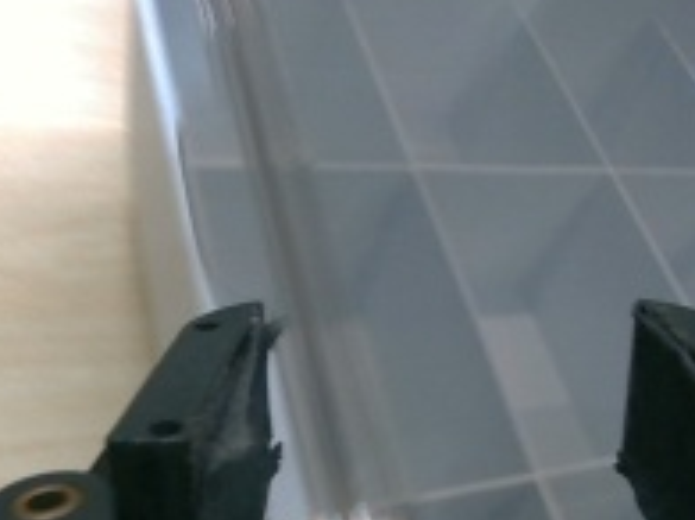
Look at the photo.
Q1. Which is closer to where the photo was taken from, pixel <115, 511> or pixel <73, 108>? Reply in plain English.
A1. Pixel <115, 511> is the nearer one.

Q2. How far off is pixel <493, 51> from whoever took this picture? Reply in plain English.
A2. Around 25.0cm.

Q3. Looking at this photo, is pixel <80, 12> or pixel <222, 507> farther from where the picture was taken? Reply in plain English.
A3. Probably pixel <80, 12>.

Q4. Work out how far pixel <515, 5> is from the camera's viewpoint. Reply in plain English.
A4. Roughly 25.4cm from the viewpoint.

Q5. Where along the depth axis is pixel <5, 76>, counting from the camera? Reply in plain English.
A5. I'd say 24.8cm.

